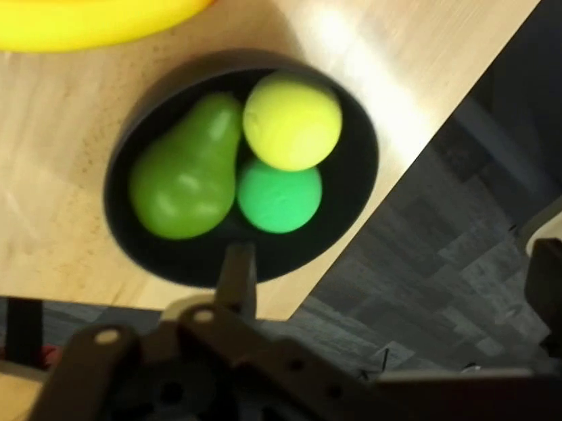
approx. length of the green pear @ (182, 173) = 3.3 inches.
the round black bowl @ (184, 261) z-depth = 14.2 inches.
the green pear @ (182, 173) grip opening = 2.3 inches.
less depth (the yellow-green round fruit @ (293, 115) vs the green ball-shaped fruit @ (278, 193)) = The yellow-green round fruit.
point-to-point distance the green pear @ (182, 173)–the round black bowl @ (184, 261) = 3.4 inches.
